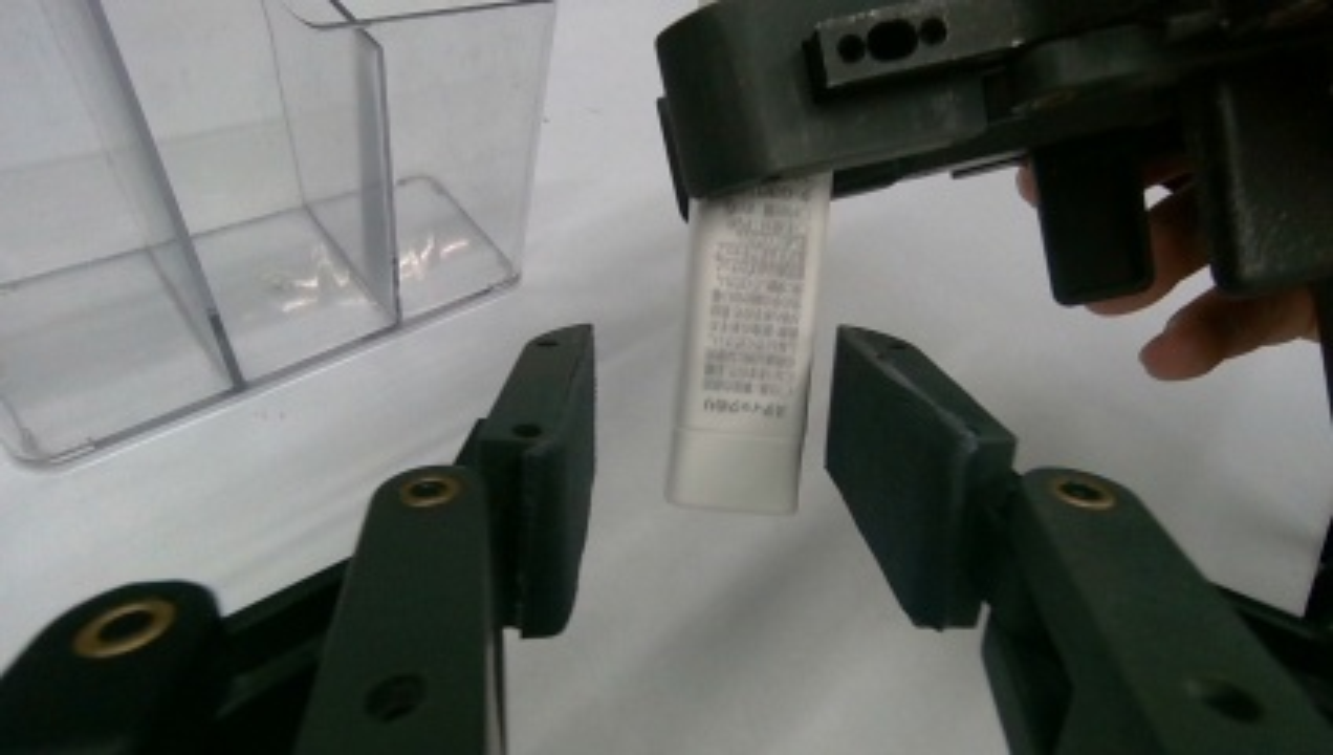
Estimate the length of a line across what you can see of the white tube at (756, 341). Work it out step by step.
Physical size ≈ 1.8 cm
Endpoints: (687, 335), (809, 346)
Apparent size = √((809 - 687)² + (346 - 335)²) = 122 px
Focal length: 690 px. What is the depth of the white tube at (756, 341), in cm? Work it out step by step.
Distance from the camera = focal length · physical size / apparent size = 690 · 1.8 / 122 = 10.2 cm
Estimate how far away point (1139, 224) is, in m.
0.140
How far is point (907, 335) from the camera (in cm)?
24.5
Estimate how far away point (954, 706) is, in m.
0.163
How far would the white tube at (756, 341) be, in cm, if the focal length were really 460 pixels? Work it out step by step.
Distance from the camera = focal length · physical size / apparent size = 460 · 1.8 / 122 = 6.8 cm
